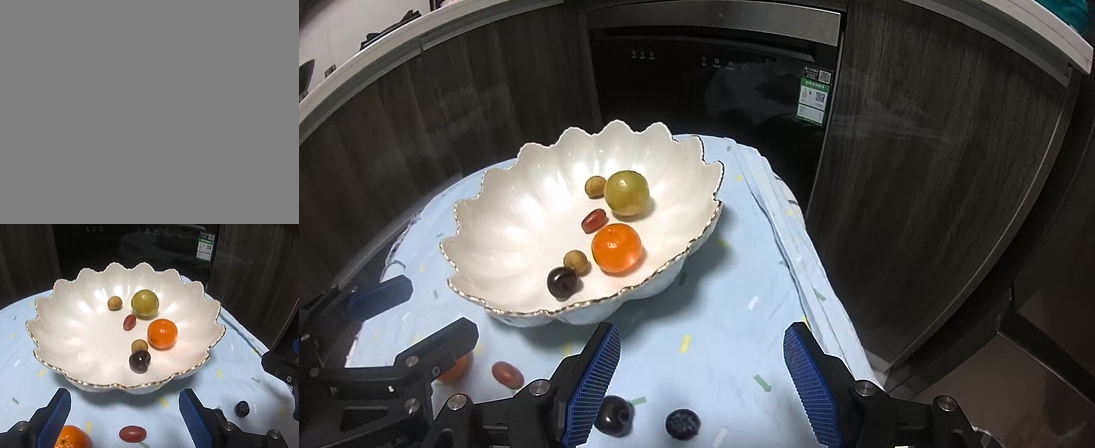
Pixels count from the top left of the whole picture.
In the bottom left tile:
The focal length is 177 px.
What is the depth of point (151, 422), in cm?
19.0
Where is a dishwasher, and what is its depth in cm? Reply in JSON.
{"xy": [135, 240], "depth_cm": 48.5}
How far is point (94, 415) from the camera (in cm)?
19.8
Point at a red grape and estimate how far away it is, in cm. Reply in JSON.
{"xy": [132, 434], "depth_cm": 17.0}
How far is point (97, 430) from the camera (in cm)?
18.5
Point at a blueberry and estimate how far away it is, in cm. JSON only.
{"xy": [241, 408], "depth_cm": 17.7}
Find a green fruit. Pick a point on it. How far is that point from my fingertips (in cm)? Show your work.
Where the fingertips would meet: at (123, 390), depth ≈ 13.1 cm
Green fruit: at (144, 302), depth ≈ 28.5 cm
Ahead = object depth - fingertip depth = 28.5 - 13.1 = 15.4 cm
Right of the fingertips ≈ 3.4 cm
Down from the fingertips ≈ -10.2 cm
Total distance = √(ahead² + right² + down²) = √(15.4² + 3.4² + (-10.2)²) = 18.8 cm
